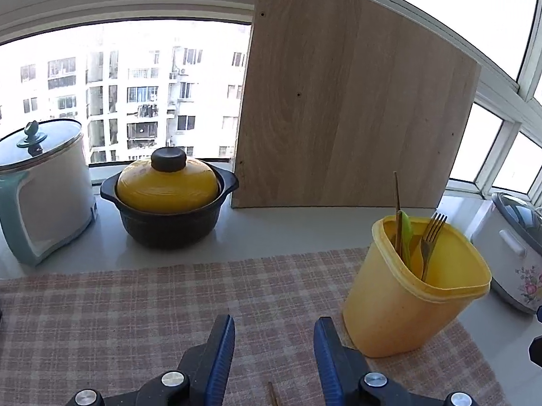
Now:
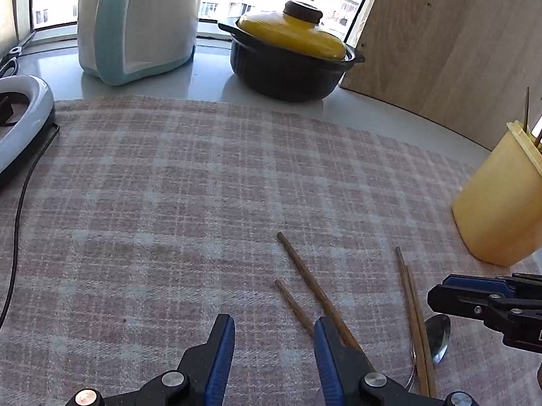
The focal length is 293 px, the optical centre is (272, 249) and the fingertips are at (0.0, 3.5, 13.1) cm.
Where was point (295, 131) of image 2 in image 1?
[177, 287]
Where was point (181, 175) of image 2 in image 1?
[89, 355]
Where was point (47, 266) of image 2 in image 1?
out of view
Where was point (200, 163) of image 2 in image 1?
[101, 340]
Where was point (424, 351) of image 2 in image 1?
out of view
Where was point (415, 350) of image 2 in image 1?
out of view
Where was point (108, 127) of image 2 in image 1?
[35, 311]
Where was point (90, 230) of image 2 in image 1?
[38, 404]
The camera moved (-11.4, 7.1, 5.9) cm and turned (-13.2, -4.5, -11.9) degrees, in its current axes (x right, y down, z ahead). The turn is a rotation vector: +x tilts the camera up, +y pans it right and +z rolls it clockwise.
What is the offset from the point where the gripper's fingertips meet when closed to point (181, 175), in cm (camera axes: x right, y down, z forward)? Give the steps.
In image 1: (89, 355)
Lens distortion: too large to triangulate
Depth by eye ≈ 22.7 cm
Right of the camera ≈ -7.4 cm
Down from the camera ≈ -6.0 cm
From the fingertips = (right, down, depth) − fingertips = (-7.4, -6.0, 22.7) − (0.0, 3.5, 13.1) = (-7.4, -9.5, 9.6) cm
Between the fingers? no
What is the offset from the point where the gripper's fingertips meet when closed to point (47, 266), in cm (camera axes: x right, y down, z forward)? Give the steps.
In image 1: out of view, so can't triangulate
Depth by eye ≈ 15.7 cm
Right of the camera ≈ -15.3 cm
Down from the camera ≈ 1.2 cm
From the fingertips = (right, down, depth) − fingertips = (-15.3, 1.2, 15.7) − (0.0, 3.5, 13.1) = (-15.3, -2.3, 2.6) cm
Between the fingers? no
